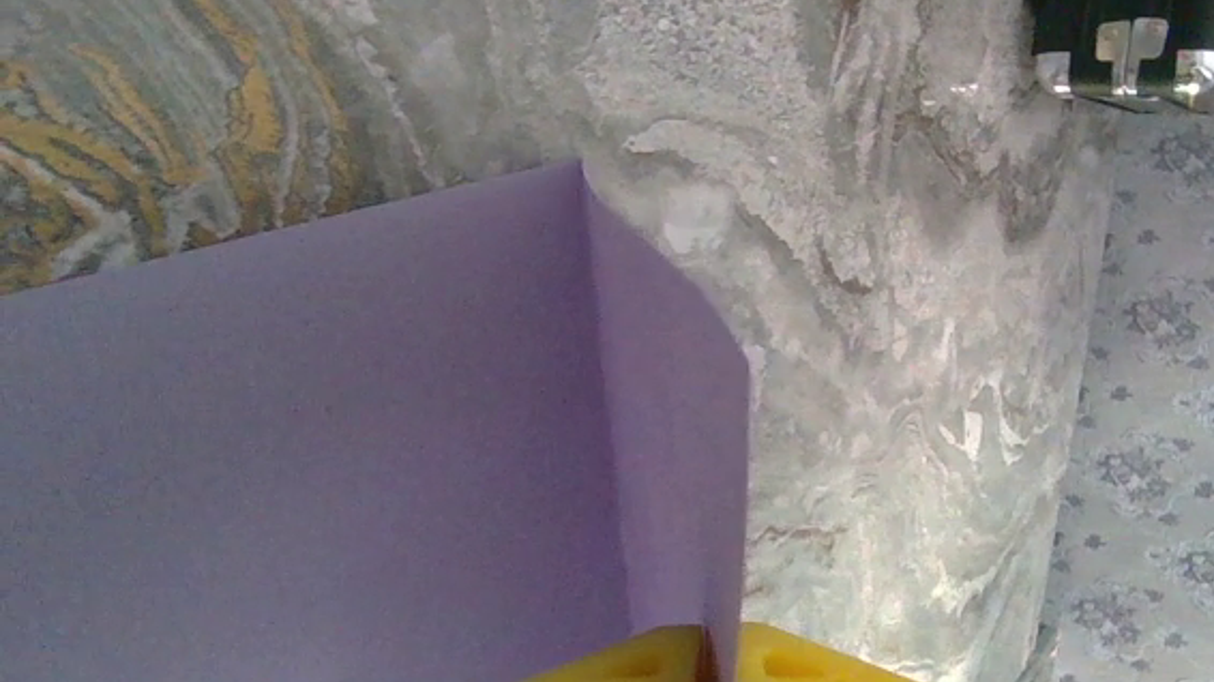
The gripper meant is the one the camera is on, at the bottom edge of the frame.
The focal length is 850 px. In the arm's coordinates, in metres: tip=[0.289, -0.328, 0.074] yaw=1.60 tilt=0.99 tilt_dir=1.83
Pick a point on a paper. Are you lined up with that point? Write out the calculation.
Paper: at (350, 470)
Going straight down, the gripper lands at: (422, 550)
Gap right in the image ≈ -0.009 m
Gap up in the image ≈ 0.015 m
Image right, in the arm's axes = (cos(yaw), sin(yaw)) = (cos(1.60), sin(1.60)) = (-0.029, 1.000)
Image up, in the arm's axes = (-sin(yaw), cos(yaw)) = (-1.000, -0.029)
Move = gap right × image right + gap up × image up = -0.009 × (-0.029, 1.000) + 0.015 × (-1.000, -0.029) = (-0.015, -0.009) m
Target = tip + move = (0.289, -0.328) + (-0.015, -0.009) = (0.274, -0.337) m
Length of the move = √((-0.015)² + (-0.009)²) = 0.017 m
Lined up (within 0.02 m)? 0.017 < 0.02, so yes
